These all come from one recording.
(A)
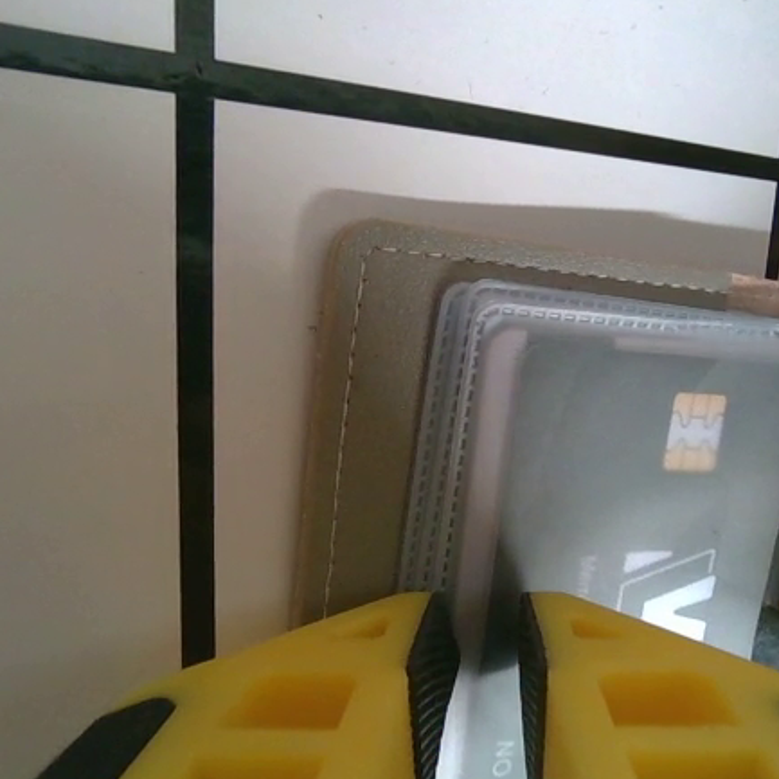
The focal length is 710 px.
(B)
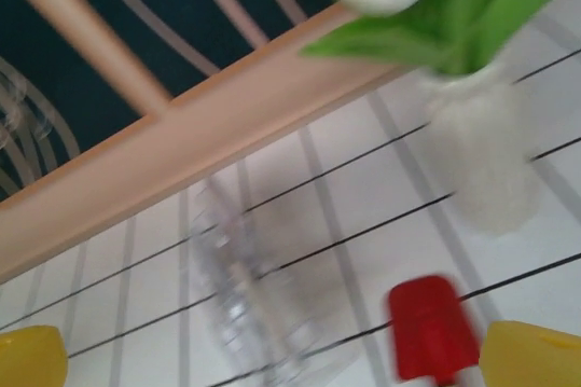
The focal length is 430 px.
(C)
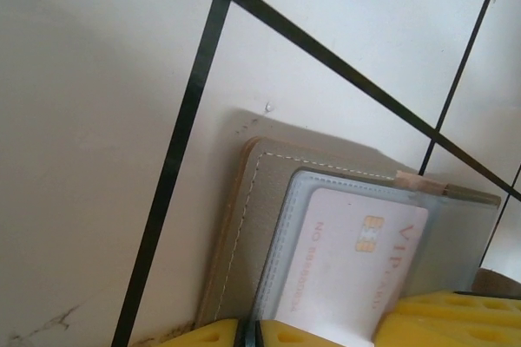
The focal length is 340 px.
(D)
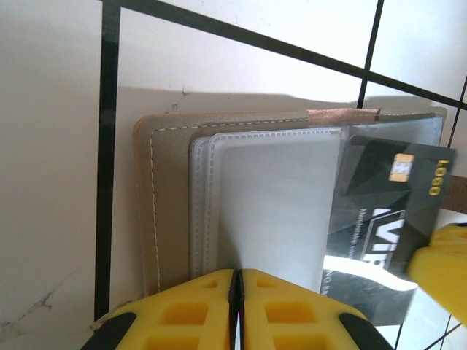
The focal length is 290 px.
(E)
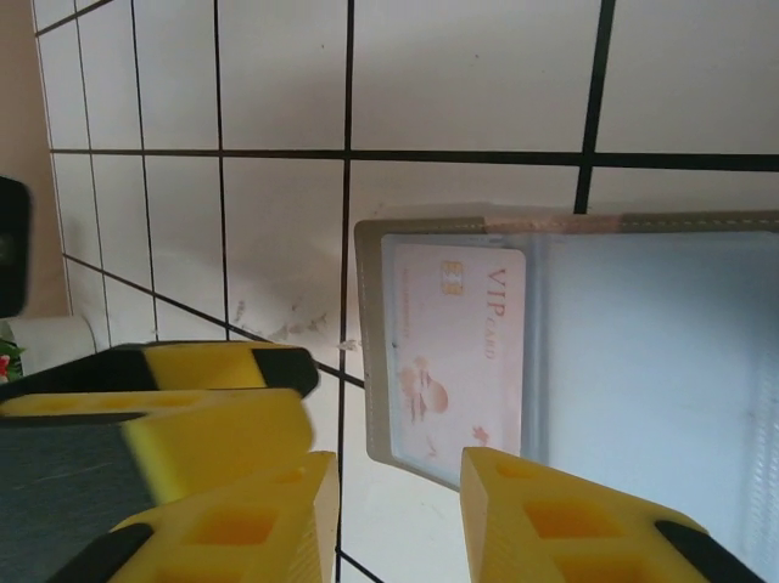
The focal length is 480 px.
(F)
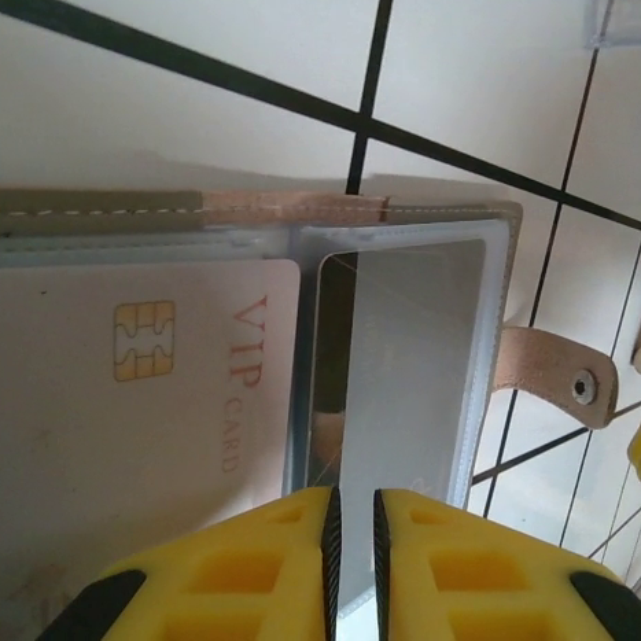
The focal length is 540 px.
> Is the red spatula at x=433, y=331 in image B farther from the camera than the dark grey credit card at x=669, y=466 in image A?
yes
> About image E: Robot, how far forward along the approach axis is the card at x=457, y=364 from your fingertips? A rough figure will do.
about 7cm
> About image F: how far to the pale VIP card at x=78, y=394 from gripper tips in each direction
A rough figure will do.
4cm to the left, 3cm up, 1cm back
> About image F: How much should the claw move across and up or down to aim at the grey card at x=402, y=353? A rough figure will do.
1cm to the right, 1cm up
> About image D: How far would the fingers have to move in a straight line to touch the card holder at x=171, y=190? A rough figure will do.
about 4cm
